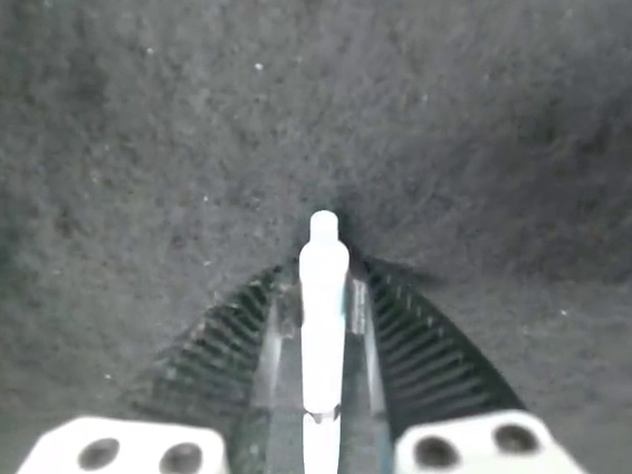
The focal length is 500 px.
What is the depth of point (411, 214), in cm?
11.0
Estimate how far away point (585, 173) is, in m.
0.100
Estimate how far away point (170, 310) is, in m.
0.135
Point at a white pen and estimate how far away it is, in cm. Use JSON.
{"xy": [324, 265], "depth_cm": 11.3}
